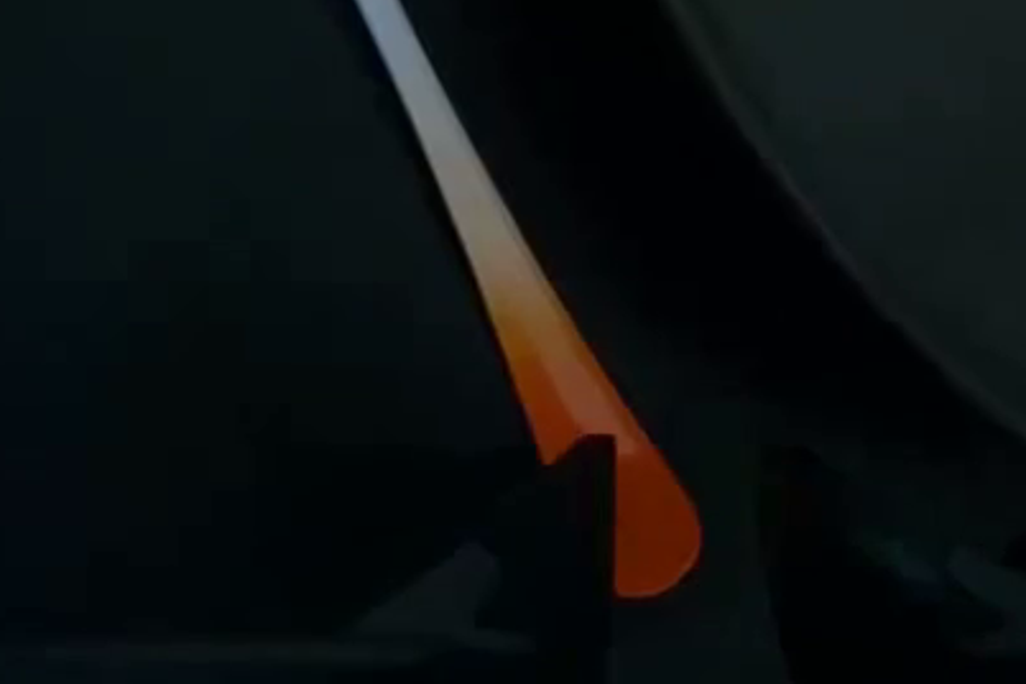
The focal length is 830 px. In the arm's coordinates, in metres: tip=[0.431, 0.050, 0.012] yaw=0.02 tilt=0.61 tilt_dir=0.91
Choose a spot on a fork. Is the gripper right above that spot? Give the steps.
Fork: at (470, 230)
Where the gripper would land: (672, 481)
Gap right in the picture ~ -0.030 m
Gap up in the picture ~ 0.033 m
Picture right, in the arm's axes = (cos(yaw), sin(yaw)) = (cos(0.02), sin(0.02)) = (1.000, 0.020)
Picture up, in the arm's axes = (-sin(yaw), cos(yaw)) = (-0.020, 1.000)
Move = gap right * picture right + gap up * picture up = -0.030 * (1.000, 0.020) + 0.033 * (-0.020, 1.000) = (-0.031, 0.032) m
Goal = tip + move = (0.431, 0.050) + (-0.031, 0.032) = (0.400, 0.082) m
Length of the move = sqrt((-0.031)**2 + 0.032**2) = 0.045 m
Lined up (within 0.02 m)? 0.045 >= 0.02, so no
